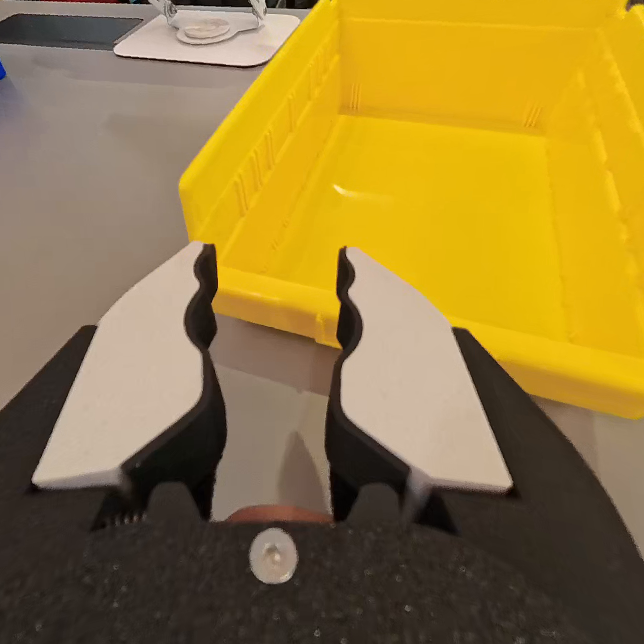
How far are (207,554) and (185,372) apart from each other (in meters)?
0.035

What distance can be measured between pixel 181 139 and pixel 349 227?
0.660ft

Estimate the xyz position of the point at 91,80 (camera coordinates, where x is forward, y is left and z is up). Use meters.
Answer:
(0.425, 0.282, 0.295)

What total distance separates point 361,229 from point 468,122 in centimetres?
17.1

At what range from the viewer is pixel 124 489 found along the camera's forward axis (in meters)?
0.061

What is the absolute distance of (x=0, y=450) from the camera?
6.1 cm

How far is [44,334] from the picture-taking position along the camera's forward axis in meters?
0.234

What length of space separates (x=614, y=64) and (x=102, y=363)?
1.142ft

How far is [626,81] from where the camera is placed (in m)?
0.247

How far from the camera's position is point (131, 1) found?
2.477 meters

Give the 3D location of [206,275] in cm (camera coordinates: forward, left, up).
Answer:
(11.0, 3.4, 1.4)

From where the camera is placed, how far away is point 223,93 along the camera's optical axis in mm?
406

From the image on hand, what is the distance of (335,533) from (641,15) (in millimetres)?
352

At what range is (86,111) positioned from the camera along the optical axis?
38.6 centimetres

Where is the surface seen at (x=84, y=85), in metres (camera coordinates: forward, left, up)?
(0.419, 0.286, 0.285)

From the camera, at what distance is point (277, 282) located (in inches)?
7.61

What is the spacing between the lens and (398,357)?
8.7 centimetres

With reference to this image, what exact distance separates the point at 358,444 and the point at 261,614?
3.0cm
